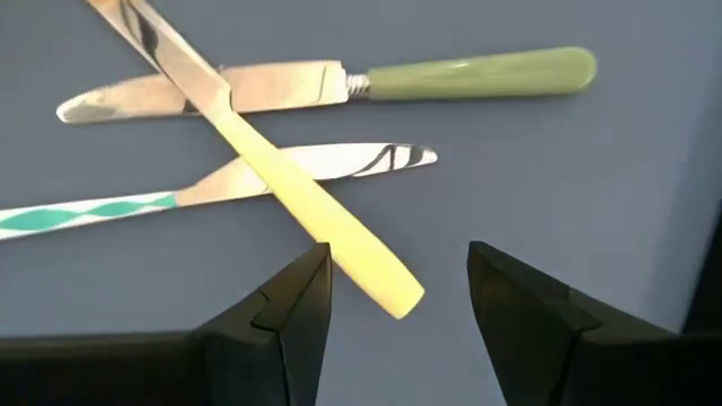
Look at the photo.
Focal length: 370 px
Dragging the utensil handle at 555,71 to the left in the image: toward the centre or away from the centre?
toward the centre
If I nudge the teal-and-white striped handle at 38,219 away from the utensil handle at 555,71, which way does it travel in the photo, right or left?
left
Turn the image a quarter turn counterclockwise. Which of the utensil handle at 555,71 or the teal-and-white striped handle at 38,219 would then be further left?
the utensil handle
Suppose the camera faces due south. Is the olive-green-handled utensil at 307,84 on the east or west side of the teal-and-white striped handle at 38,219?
west
